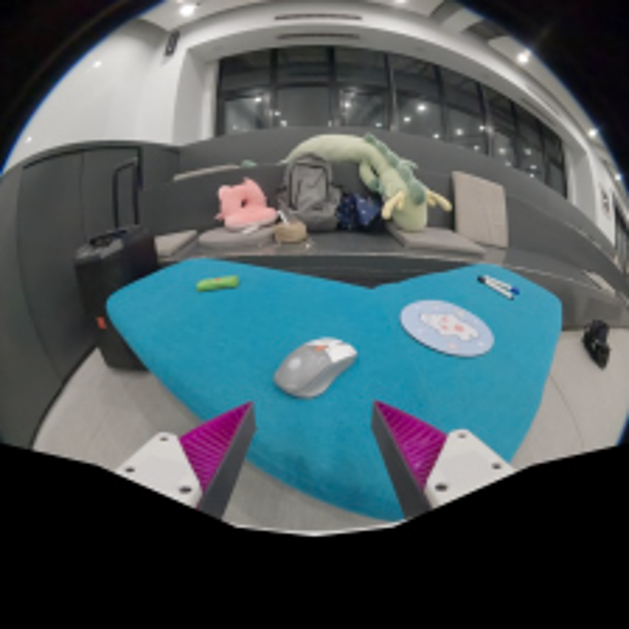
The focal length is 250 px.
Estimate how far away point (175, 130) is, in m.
1.469
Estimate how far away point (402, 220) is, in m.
1.115
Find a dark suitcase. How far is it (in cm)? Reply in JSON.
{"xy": [113, 259], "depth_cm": 61.0}
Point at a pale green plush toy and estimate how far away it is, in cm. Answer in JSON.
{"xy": [408, 200], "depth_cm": 103.4}
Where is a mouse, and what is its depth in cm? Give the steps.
Location: (310, 369)
Edges: (297, 348), (329, 379)
Size in pixels = √((329 - 297)² + (379 - 348)²) = 45 px
Actual size ≈ 5.9 cm
Distance from the camera = focal length · actual size / size in pixels = 250 · 5.9 / 45 = 32.8 cm
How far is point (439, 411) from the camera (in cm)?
26.3
